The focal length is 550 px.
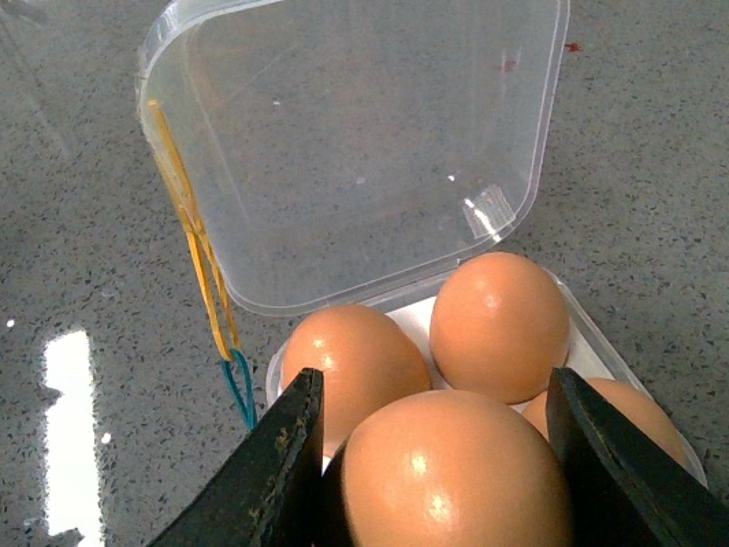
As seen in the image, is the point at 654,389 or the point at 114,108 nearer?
the point at 654,389

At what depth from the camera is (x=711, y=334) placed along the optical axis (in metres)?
0.201

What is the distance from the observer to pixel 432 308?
168mm

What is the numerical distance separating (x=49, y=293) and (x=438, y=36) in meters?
0.220

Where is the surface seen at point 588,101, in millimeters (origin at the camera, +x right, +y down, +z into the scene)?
(131, -100, 311)

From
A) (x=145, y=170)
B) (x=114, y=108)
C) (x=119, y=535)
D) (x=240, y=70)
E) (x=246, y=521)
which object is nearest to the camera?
(x=246, y=521)

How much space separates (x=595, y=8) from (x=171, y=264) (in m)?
0.345

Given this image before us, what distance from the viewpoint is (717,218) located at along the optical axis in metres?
0.240

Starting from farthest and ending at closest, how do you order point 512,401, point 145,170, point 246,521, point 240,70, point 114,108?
point 114,108 > point 145,170 > point 512,401 > point 240,70 > point 246,521

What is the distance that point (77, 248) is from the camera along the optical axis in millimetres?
278

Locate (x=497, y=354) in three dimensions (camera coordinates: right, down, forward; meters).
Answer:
(0.037, 0.023, 0.151)

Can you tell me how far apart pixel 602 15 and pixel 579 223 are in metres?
0.220

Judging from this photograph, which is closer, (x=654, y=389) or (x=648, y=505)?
(x=648, y=505)

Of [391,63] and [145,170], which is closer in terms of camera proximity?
[391,63]

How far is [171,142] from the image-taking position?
120 millimetres

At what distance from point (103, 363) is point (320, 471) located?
16.8 cm

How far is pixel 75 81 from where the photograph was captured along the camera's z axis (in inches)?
15.90

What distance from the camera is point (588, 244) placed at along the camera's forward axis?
23.9cm

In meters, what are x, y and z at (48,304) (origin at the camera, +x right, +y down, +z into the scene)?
(-0.146, 0.014, 0.255)

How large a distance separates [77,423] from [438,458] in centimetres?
18.2

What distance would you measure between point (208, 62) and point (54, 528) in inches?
6.46

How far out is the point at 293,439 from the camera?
7.9 centimetres

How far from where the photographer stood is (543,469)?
79mm
